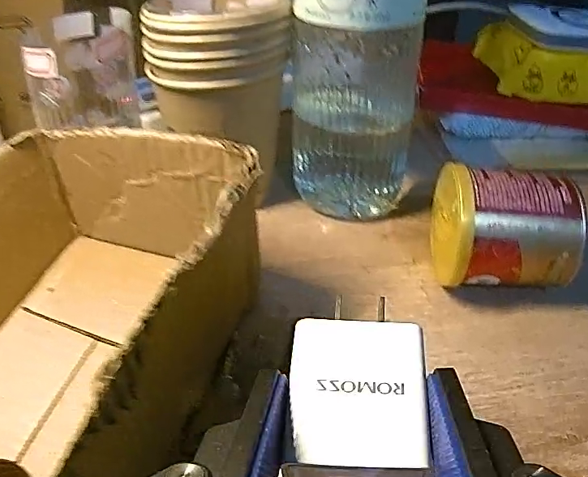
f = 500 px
Looking at this photo, what's the depth of pixel (207, 238)? Tell me briefly.

Pixel (207, 238) sits 15.5 centimetres from the camera.

Guess how far pixel (488, 214) is from the lens. Tell me briefly.

The photo places pixel (488, 214) at a depth of 19.4 centimetres.

From the camera's point of view, how much farther is pixel (49, 463) than pixel (339, 338)? Answer in a sentence.

The depth of pixel (49, 463) exceeds that of pixel (339, 338) by 3.6 centimetres.

What is the depth value of pixel (210, 36)? Answer in a sentence.

In this image, the depth of pixel (210, 36) is roughly 19.9 centimetres.

Estimate the camera's range to pixel (390, 330). Tell me briefly.

The z-distance from the camera to pixel (390, 330) is 12.2 centimetres.

What's the camera depth reading for pixel (89, 247)? Tell me briefly.

From the lens, pixel (89, 247) is about 24.5 centimetres away.

